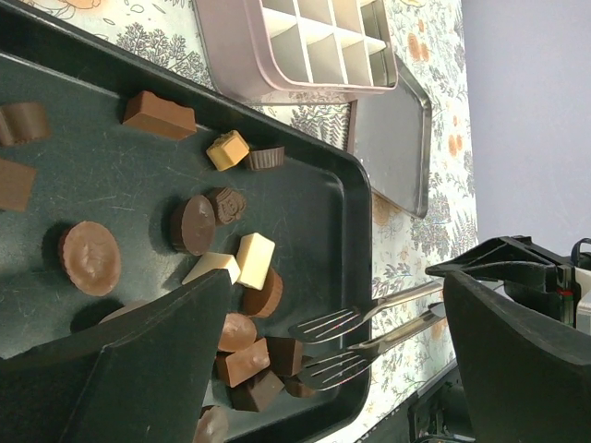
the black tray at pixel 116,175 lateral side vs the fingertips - left
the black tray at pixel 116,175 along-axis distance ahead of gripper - 8 cm
